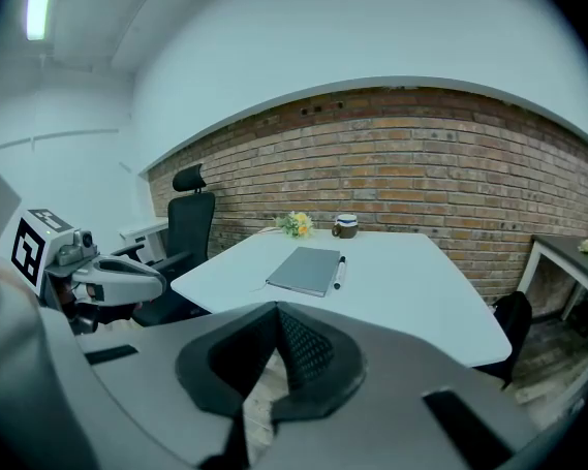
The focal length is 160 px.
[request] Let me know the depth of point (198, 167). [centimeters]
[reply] 87.8
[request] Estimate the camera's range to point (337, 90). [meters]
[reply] 0.572
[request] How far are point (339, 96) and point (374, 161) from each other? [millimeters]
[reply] 385
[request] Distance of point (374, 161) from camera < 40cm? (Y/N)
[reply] N
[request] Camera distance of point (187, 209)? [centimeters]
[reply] 94.6
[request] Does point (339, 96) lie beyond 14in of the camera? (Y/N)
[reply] Y
